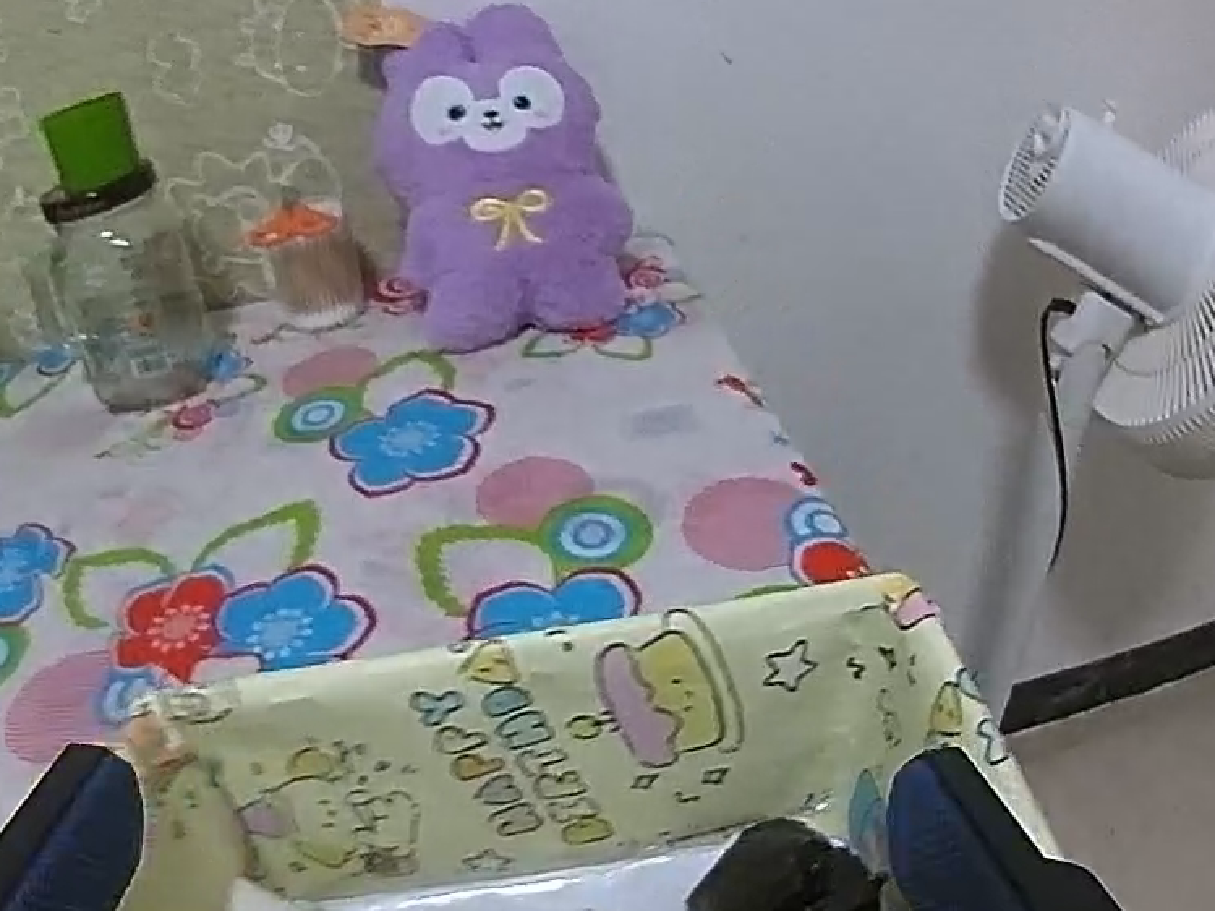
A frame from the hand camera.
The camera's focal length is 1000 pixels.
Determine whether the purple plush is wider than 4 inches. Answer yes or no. Yes
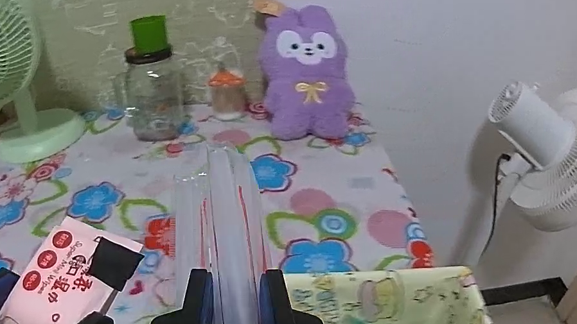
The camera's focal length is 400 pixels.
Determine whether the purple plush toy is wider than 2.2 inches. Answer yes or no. Yes
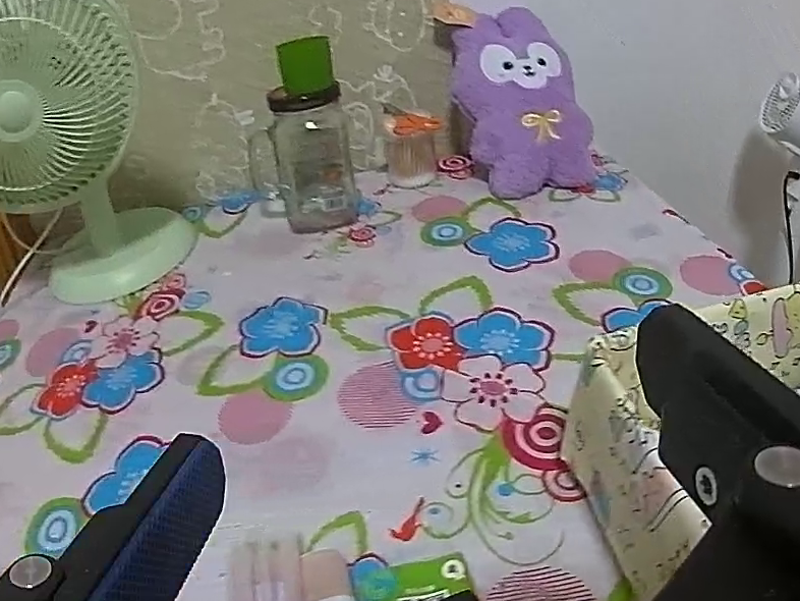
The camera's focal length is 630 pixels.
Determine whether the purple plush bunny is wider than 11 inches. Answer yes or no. No
